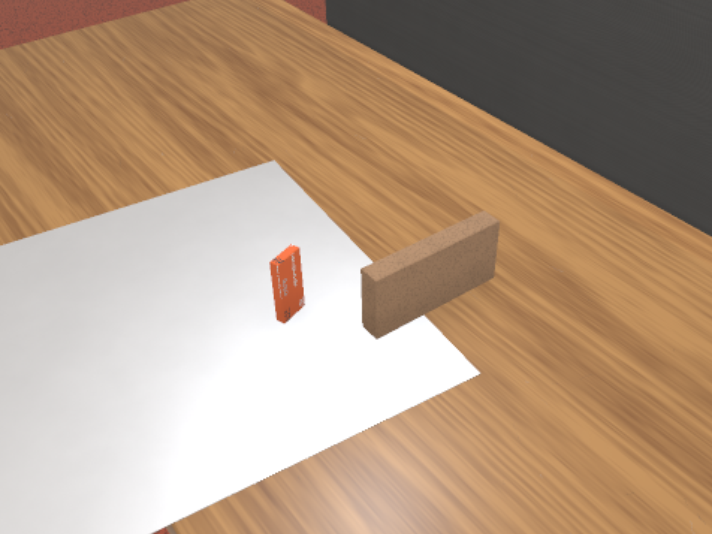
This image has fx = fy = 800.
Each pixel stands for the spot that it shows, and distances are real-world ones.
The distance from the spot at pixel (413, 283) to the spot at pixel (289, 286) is 0.100m.
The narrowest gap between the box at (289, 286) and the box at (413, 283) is 0.056m.
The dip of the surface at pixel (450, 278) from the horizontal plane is 90 degrees.
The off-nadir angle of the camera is 51 degrees.
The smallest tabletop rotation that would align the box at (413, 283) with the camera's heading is 56 degrees.
